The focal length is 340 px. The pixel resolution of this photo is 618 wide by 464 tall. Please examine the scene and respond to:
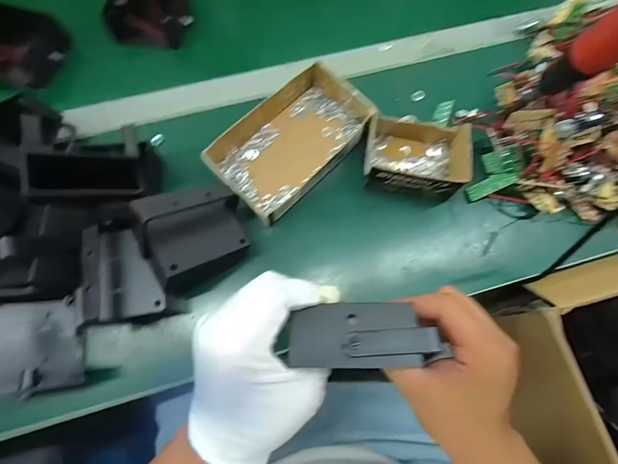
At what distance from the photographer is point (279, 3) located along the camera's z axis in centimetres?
66.9

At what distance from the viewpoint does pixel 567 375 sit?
34.0 cm

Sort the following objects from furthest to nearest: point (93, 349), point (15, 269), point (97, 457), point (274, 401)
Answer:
1. point (97, 457)
2. point (93, 349)
3. point (15, 269)
4. point (274, 401)

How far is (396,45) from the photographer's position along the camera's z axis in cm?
44.1

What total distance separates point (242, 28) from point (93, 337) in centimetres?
61.8

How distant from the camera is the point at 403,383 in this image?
0.799ft

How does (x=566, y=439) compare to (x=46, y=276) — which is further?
(x=566, y=439)

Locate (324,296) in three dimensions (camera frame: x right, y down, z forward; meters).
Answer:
(0.011, 0.042, 0.221)

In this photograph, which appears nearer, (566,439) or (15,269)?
(15,269)

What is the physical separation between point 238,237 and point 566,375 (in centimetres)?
35.9

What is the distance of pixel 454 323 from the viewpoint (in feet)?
0.758

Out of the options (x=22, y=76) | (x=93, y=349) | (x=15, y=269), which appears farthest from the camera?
(x=22, y=76)

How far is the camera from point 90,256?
0.965ft

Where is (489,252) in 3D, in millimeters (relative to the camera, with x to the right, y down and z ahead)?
(199, 23, 371)

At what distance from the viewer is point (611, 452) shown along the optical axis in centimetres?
31.2

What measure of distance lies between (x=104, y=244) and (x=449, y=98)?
0.425m

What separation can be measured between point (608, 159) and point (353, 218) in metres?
0.282

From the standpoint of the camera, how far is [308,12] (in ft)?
2.241

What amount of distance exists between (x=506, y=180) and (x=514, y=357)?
21.4cm

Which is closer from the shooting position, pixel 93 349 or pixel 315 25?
pixel 93 349

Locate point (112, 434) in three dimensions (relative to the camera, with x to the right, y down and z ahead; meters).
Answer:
(-0.332, 0.342, 0.569)

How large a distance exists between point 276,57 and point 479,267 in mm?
597

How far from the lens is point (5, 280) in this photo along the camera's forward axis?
0.991ft
